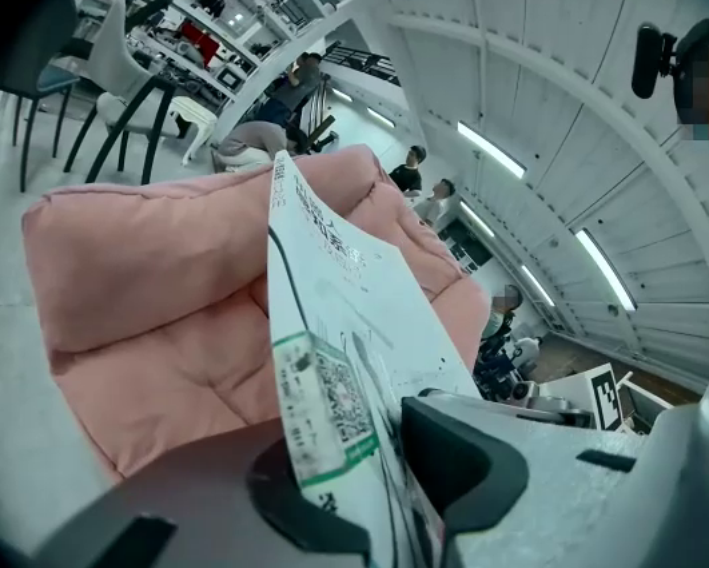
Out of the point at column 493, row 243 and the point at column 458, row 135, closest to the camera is the point at column 458, row 135.
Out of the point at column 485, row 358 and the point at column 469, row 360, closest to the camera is the point at column 469, row 360.
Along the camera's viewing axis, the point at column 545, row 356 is three hundred forty-three centimetres out.
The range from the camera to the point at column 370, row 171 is fifty-three centimetres.
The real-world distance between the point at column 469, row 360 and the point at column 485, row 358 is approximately four hundred sixty-seven centimetres.
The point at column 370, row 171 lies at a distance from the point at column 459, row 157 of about four hundred thirty-four centimetres.
